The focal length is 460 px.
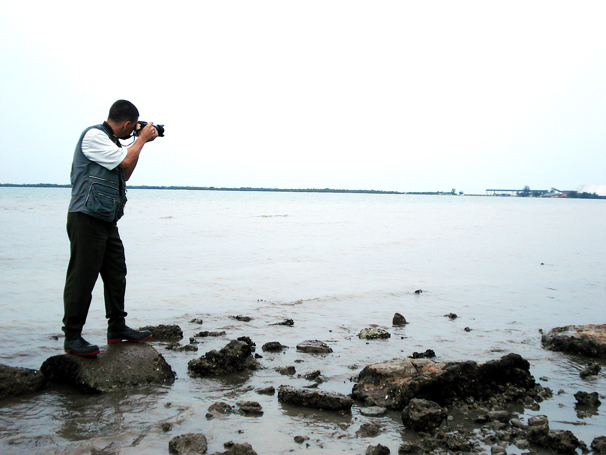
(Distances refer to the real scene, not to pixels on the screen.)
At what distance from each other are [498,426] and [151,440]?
2494mm

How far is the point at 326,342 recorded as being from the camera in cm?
566

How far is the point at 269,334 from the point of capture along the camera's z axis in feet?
19.6

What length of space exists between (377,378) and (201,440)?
1661 mm

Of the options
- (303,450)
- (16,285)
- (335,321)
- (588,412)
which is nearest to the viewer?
(303,450)

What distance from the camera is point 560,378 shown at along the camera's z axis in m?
4.54

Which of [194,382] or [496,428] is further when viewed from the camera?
[194,382]

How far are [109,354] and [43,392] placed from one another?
0.60m

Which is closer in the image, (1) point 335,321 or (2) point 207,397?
(2) point 207,397

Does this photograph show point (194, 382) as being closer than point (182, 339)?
Yes

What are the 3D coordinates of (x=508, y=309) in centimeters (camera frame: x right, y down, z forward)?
(343, 137, 766)

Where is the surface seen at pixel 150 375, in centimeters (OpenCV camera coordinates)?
(-139, 135, 419)

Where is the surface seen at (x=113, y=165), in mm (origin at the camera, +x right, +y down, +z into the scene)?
(-1646, -537, 3986)

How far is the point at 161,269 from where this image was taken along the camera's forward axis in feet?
35.9

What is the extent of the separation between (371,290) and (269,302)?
2306mm

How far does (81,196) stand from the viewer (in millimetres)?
3967

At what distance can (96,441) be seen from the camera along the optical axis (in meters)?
3.06

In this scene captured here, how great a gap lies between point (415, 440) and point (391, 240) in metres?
16.6

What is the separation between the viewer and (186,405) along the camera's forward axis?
371cm

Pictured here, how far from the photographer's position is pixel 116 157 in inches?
156

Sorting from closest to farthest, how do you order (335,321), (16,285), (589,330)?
(589,330) → (335,321) → (16,285)

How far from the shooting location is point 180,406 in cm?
370

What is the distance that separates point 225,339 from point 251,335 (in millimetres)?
393
